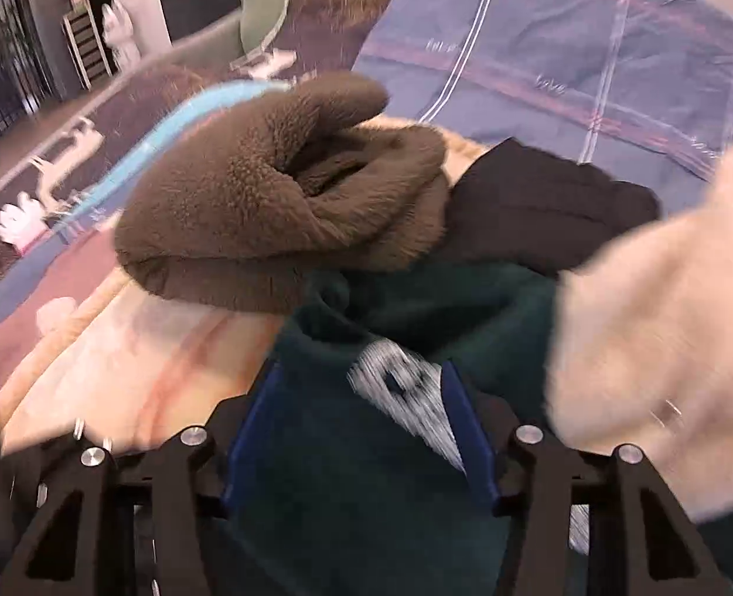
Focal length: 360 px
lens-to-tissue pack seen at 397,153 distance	not in view
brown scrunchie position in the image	no brown scrunchie visible
range to the spot at pixel 235,424	8.6 cm
lens-to-spot at pixel 633,477 distance	5.5 cm
pixel of the black garment	537,203
